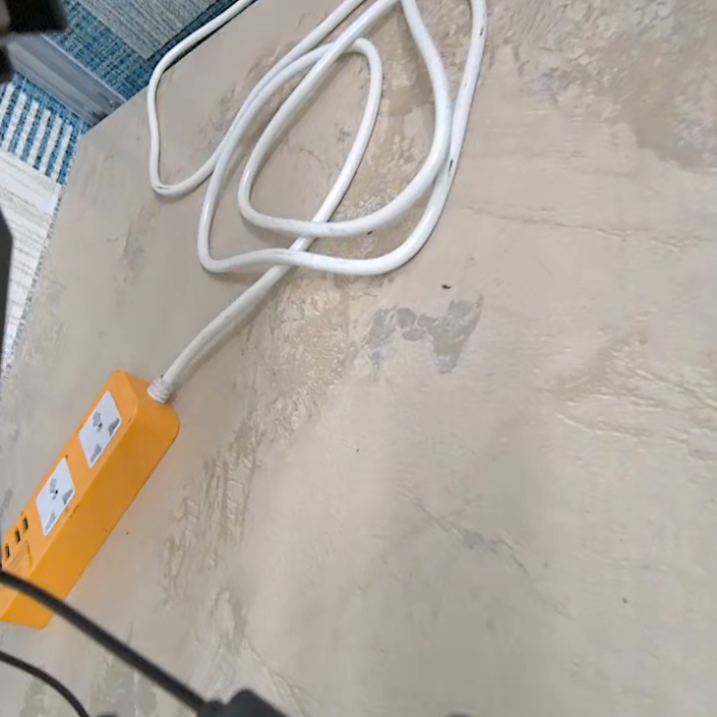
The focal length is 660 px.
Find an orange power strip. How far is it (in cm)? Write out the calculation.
Position in the image: (126, 433)
Opposite edges: (24, 578), (148, 395)
Apparent size = sqrt((148 - 24)^2 + (578 - 395)^2) = 221 px
Actual size: about 12.6 cm
Distance = focal length * actual size / apparent size = 660 * 12.6 / 221 = 37.6 cm
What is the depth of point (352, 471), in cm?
28.9
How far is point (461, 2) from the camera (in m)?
0.352
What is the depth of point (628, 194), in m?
0.248
